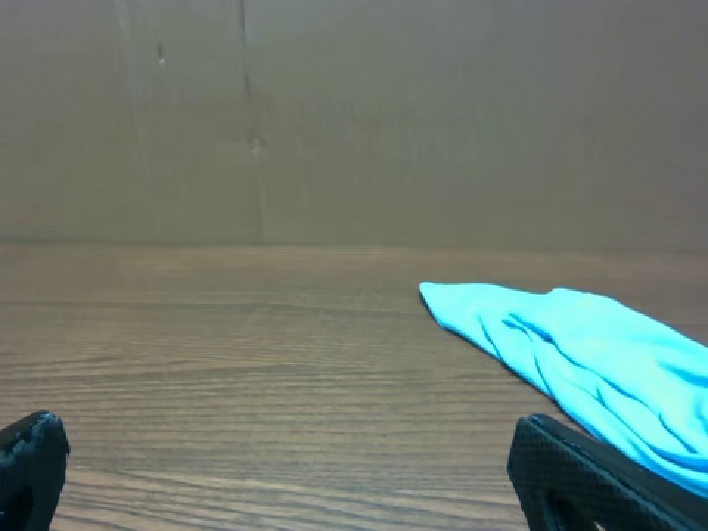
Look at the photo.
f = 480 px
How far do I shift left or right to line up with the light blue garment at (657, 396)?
25.8 cm right

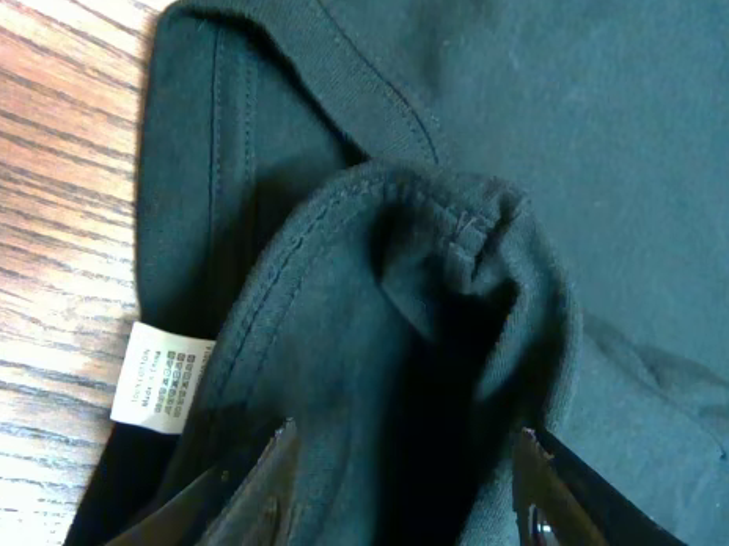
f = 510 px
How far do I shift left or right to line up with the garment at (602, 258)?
7.4 cm right

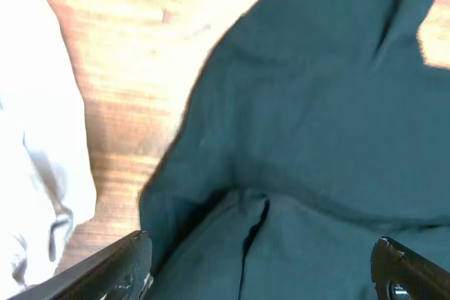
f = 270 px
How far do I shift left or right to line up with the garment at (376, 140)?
11.7 cm right

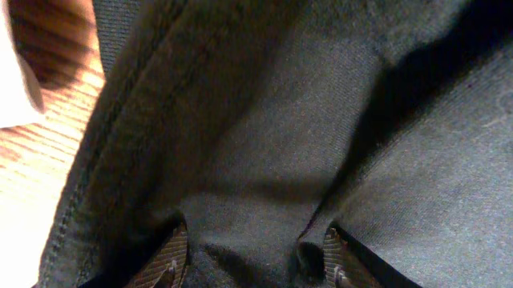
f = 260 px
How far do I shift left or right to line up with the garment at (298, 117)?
1.4 cm right

